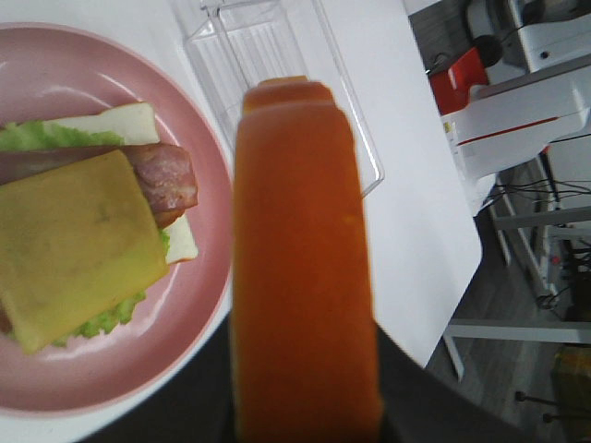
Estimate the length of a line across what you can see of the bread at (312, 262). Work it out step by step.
Physical size: about 1.9 cm
Endpoints: (234, 267), (367, 259)
Size in pixels = sqrt((367 - 234)^2 + (267 - 259)^2) = 133 px
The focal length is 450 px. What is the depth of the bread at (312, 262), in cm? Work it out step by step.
Depth = focal length * physical size / size in pixels = 450 * 1.9 / 133 = 6.4 cm
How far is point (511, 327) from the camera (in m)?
1.707
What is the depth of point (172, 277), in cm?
30.9
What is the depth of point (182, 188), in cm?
29.3
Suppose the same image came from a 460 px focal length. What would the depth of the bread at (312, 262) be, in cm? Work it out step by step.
Depth = focal length * physical size / size in pixels = 460 * 1.9 / 133 = 6.6 cm
